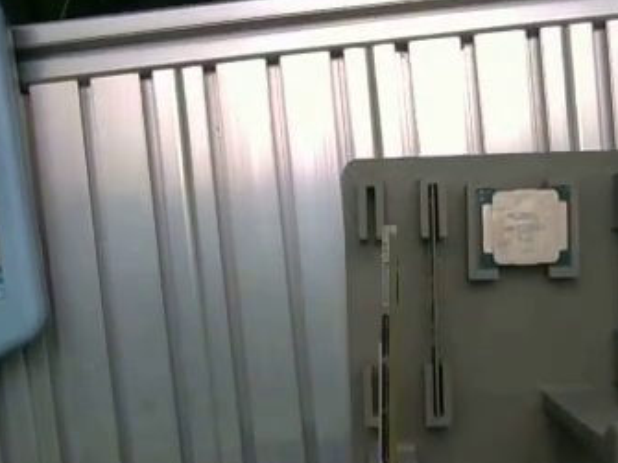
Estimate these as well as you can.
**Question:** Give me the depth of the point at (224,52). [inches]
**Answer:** 18.3

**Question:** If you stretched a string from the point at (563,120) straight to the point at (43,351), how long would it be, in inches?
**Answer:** 14.0

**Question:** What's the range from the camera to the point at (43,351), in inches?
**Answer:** 18.3

